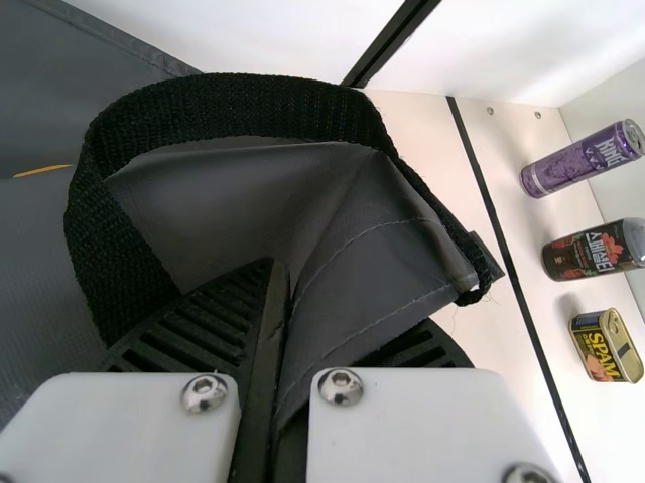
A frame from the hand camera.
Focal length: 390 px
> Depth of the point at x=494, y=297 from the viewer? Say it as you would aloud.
fifty-one centimetres
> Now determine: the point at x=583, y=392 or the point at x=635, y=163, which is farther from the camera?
the point at x=635, y=163
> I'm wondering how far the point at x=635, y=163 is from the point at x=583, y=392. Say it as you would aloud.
forty centimetres
